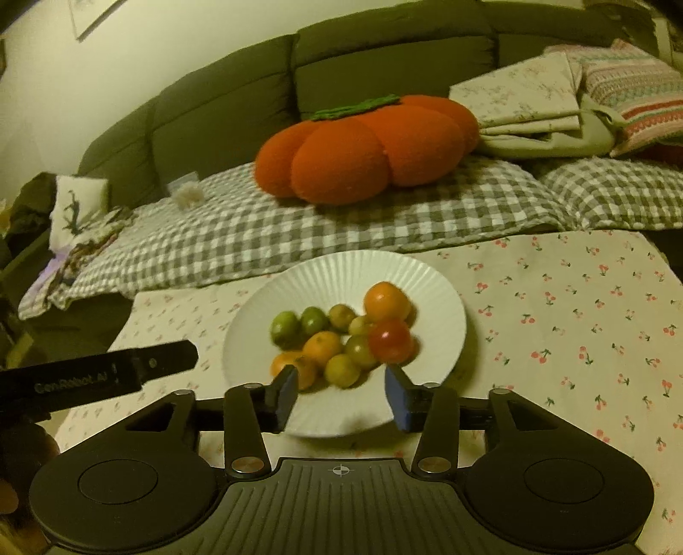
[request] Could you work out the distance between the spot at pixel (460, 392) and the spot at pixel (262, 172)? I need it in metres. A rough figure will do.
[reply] 0.38
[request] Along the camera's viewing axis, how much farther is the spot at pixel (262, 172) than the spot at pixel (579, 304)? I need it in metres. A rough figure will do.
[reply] 0.18
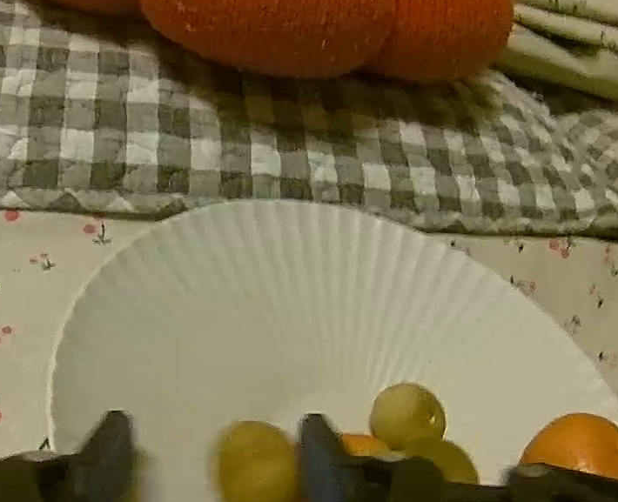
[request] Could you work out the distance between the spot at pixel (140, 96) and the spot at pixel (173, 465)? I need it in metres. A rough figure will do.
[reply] 0.19
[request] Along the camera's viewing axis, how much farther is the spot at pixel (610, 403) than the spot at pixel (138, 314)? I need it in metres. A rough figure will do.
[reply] 0.04
